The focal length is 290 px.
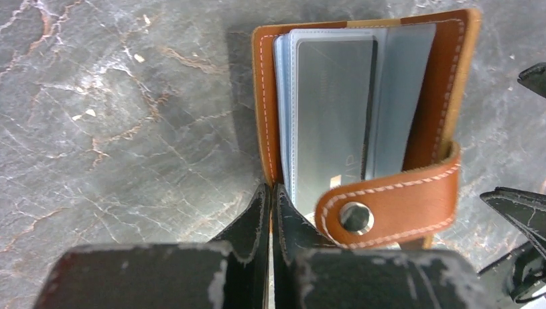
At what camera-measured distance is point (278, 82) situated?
0.425ft

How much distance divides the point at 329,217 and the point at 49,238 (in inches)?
5.38

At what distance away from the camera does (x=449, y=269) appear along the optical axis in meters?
0.032

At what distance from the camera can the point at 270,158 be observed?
141 millimetres

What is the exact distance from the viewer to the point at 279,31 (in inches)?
5.06

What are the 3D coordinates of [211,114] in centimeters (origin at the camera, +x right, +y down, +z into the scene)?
(-3.0, -2.0, 14.2)

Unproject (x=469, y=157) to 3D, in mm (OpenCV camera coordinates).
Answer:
(152, 3, 221)

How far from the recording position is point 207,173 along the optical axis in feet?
0.503

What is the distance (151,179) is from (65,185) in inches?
1.44

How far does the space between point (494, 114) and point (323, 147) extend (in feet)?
0.500

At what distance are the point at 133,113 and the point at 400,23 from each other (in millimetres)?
126

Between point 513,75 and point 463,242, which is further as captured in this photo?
point 463,242

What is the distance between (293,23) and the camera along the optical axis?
13.8cm

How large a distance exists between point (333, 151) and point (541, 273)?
0.355 meters

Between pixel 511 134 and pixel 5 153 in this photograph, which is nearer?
pixel 5 153

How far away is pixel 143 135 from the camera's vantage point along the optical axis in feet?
0.443

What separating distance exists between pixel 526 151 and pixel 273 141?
24.1 cm

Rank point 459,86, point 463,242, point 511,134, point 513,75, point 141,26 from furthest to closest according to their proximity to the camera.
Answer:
point 463,242 → point 511,134 → point 513,75 → point 141,26 → point 459,86

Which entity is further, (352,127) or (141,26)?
(352,127)

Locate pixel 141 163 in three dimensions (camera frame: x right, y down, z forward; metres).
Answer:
(-0.064, 0.005, 0.140)

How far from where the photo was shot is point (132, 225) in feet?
0.493

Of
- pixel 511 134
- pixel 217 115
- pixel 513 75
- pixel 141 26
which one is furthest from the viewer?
pixel 511 134

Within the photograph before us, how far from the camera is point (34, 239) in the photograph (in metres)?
0.137
